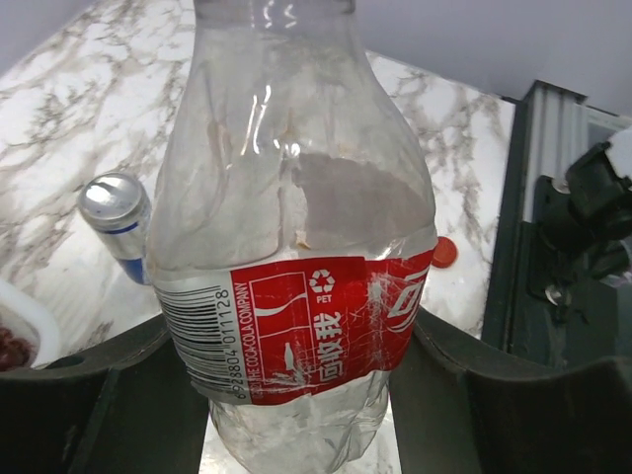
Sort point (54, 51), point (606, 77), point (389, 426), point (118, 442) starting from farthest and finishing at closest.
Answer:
point (606, 77), point (54, 51), point (389, 426), point (118, 442)

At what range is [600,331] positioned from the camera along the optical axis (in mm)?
459

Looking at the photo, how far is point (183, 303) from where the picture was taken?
0.07m

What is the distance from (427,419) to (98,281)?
1.369ft

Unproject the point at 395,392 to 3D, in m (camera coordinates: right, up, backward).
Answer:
(0.024, -0.046, -0.118)

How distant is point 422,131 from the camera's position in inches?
22.91

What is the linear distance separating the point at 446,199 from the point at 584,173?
15.9 centimetres

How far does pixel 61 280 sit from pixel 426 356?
0.44m

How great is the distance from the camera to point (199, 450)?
0.12m

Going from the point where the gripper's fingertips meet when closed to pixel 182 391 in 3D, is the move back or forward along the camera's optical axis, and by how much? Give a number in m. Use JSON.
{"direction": "back", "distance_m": 0.047}

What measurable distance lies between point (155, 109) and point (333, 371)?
1.816 feet

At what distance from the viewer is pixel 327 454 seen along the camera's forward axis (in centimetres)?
10.6

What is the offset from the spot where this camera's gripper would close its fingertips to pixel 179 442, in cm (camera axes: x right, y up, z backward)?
(-3.0, -3.4, 5.0)

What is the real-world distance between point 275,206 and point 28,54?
2.258ft

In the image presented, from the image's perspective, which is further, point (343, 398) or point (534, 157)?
point (534, 157)

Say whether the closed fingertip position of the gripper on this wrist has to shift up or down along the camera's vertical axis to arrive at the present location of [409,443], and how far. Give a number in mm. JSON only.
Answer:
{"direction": "down", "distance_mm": 35}

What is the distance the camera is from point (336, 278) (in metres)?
0.07

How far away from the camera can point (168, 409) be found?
0.09 m

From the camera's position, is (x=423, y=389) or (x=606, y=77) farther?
(x=606, y=77)

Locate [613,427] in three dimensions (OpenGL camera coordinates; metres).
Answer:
(0.028, -0.017, -0.036)

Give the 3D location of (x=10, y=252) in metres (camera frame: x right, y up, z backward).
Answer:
(-0.334, -0.011, -0.414)

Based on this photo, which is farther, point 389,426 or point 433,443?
point 389,426

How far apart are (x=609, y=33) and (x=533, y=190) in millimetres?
263

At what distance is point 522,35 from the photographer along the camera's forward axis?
0.61 m

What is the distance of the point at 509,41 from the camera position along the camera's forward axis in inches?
24.46

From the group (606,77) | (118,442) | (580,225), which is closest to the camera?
(118,442)

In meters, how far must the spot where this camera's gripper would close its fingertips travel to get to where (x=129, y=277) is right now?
0.34
